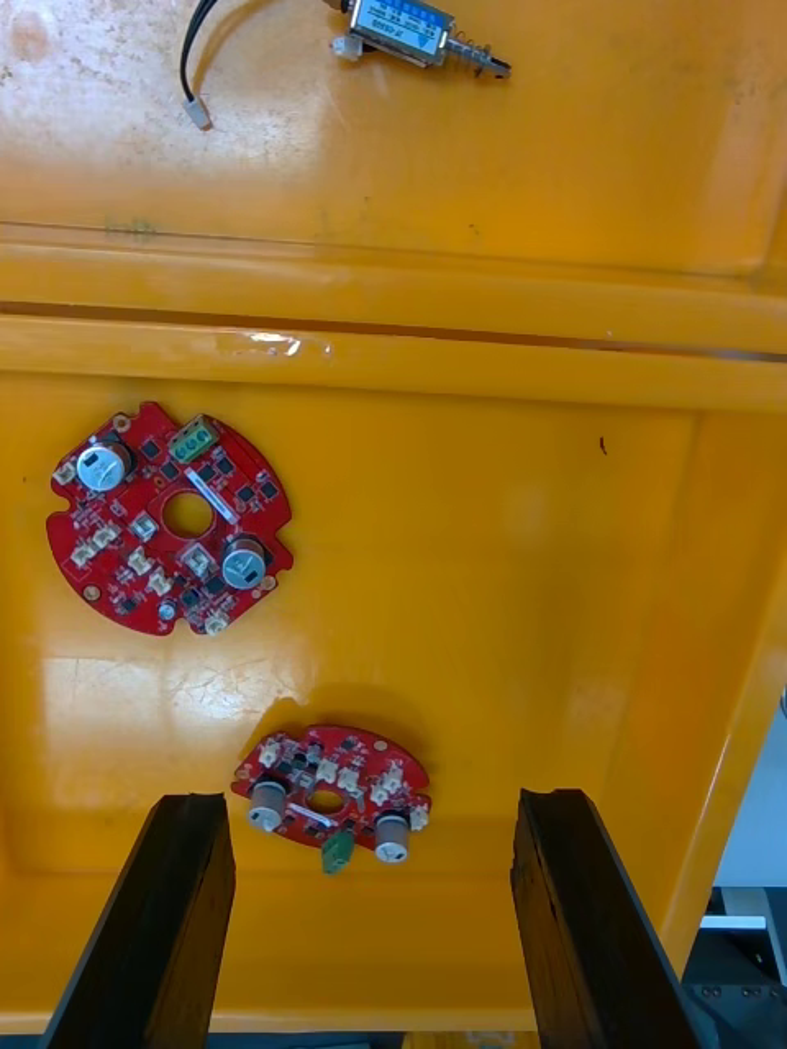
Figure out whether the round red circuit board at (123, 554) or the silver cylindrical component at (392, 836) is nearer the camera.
The round red circuit board.
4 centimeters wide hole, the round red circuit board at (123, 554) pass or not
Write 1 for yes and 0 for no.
0
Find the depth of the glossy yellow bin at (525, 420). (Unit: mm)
251 millimeters.
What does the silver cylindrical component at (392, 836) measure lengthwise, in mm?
23 millimeters.
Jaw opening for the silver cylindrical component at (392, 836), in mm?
15 millimeters.
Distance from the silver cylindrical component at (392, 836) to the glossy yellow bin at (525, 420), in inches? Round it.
8 inches.
